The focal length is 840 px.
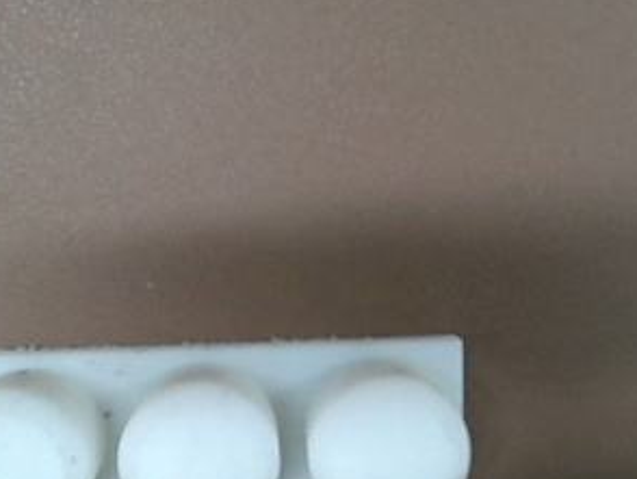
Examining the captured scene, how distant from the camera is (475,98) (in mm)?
157

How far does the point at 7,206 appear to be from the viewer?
15.3 centimetres

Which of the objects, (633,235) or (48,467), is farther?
(633,235)

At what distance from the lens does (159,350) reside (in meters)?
0.148

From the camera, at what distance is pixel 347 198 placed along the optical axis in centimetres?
15.7

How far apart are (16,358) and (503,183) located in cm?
9.4

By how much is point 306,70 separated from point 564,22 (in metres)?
0.048

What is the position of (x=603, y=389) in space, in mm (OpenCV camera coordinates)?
(54, 28, 162)

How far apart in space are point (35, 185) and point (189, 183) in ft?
0.094

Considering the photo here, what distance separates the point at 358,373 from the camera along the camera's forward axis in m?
0.140

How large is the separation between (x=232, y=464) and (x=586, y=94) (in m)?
0.092

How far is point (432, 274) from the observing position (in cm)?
15.8

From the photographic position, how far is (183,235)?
0.509 ft

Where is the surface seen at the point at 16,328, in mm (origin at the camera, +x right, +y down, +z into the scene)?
(-57, 17, 154)

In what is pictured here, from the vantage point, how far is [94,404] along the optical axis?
0.144 m

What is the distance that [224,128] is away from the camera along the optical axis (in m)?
0.155

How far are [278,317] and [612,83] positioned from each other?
0.075 meters

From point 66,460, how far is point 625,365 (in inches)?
4.08

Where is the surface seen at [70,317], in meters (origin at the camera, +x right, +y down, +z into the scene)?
(-0.047, 0.015, 0.155)
